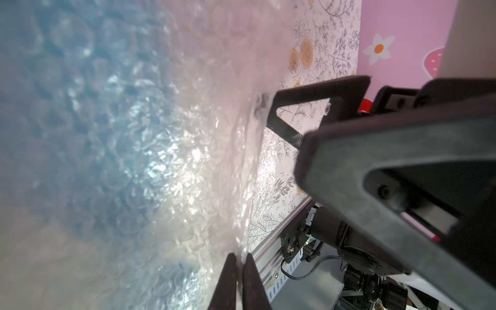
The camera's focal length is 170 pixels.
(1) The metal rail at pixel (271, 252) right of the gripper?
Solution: yes
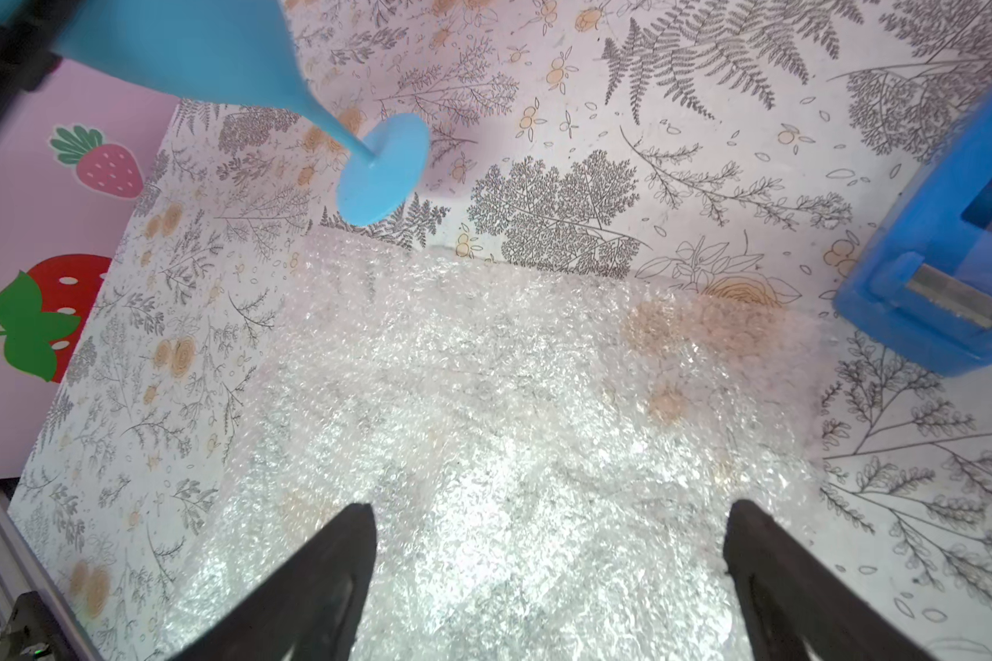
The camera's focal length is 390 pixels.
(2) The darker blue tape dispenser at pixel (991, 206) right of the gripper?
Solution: yes
